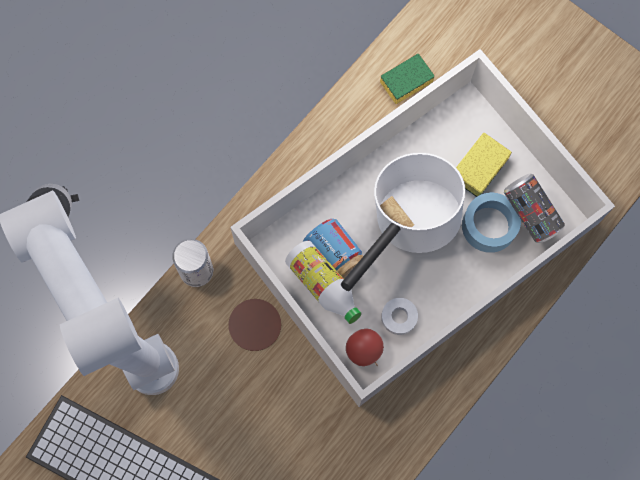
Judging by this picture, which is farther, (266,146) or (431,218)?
(266,146)

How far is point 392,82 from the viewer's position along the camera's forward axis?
7.173 ft

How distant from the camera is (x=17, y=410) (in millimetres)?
2727

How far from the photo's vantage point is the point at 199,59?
9.781 ft

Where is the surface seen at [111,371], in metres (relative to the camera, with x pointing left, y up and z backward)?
(0.397, -0.250, -2.060)

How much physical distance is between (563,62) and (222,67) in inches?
42.27

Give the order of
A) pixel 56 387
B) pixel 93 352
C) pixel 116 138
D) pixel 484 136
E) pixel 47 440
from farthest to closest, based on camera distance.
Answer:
pixel 116 138, pixel 56 387, pixel 484 136, pixel 47 440, pixel 93 352

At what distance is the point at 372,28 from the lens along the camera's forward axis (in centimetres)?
301.1

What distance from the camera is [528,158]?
85.73 inches

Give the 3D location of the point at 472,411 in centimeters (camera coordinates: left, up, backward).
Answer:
(-38.6, -43.4, -273.7)

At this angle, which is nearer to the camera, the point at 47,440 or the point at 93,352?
the point at 93,352

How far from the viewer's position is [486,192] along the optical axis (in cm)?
215.8

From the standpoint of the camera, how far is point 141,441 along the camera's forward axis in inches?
79.25

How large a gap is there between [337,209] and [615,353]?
102.5 centimetres

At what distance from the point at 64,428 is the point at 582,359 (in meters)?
1.378

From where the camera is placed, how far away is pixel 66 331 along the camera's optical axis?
4.531ft

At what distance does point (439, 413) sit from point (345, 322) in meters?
0.248
